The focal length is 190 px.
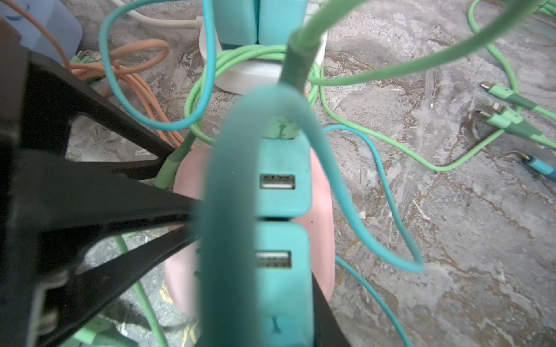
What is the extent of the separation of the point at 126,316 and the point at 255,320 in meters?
0.126

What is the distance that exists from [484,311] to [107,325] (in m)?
0.246

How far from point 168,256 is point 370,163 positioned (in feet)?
0.498

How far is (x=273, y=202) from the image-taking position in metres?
0.069

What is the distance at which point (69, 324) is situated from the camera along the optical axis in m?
0.063

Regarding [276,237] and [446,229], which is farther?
[446,229]

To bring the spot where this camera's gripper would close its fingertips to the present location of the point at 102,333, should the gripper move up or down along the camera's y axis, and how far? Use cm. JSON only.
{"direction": "down", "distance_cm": 4.0}

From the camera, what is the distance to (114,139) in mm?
161

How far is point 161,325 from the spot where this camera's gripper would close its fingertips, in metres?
0.090

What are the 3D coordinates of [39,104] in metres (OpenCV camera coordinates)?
(-0.095, -0.026, 0.082)

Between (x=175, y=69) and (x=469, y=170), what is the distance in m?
0.260

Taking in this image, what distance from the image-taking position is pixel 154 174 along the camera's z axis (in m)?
0.131

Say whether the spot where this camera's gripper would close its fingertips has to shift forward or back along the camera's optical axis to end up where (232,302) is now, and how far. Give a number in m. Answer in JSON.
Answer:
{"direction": "back", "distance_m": 0.035}

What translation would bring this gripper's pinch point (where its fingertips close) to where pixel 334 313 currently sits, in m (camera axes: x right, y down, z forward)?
(0.049, 0.041, 0.037)

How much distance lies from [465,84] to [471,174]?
78mm

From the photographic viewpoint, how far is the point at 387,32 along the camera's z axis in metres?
0.187

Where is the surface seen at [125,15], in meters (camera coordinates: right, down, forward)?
(-0.137, -0.143, 0.192)

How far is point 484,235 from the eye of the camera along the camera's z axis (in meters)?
0.143

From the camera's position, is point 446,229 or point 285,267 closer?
point 285,267

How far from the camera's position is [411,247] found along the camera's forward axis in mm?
138

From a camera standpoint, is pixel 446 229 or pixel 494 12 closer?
pixel 446 229

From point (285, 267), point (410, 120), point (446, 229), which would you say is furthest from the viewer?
point (410, 120)

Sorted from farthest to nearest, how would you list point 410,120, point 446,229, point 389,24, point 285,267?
point 389,24 → point 410,120 → point 446,229 → point 285,267

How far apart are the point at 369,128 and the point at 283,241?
5.48 inches

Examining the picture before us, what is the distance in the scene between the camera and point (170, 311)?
131mm

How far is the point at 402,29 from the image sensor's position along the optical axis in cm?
18.7

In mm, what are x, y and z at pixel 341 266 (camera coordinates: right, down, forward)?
(55, 65, 139)
